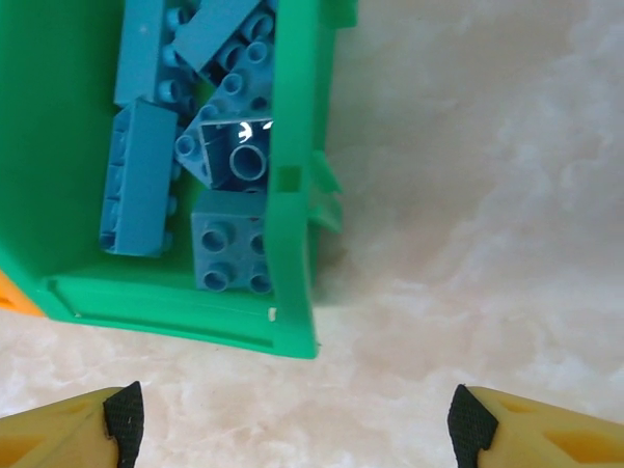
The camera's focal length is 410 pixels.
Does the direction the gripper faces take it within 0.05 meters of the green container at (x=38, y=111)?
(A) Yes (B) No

B

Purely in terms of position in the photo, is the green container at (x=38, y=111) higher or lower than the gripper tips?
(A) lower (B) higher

B

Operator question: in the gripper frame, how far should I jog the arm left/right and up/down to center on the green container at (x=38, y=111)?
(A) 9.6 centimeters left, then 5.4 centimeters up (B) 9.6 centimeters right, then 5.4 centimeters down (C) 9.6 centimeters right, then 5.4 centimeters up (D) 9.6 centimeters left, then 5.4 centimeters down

A

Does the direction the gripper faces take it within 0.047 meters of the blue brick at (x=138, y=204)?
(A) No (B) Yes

A

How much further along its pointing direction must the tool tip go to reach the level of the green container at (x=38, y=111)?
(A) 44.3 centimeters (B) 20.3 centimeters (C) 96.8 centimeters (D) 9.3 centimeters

D

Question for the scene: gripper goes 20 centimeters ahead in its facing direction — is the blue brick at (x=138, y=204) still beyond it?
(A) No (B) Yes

A

